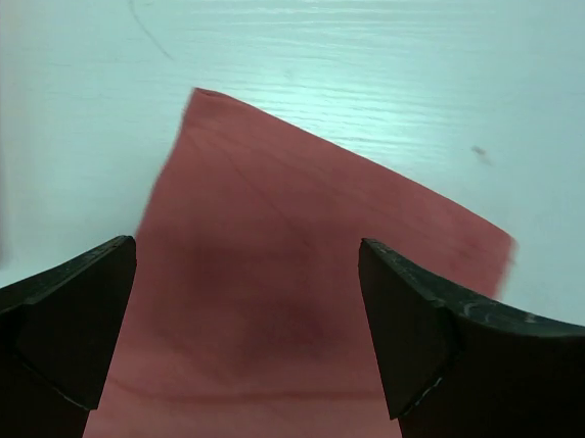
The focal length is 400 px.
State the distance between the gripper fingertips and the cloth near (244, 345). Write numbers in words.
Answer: Ten centimetres
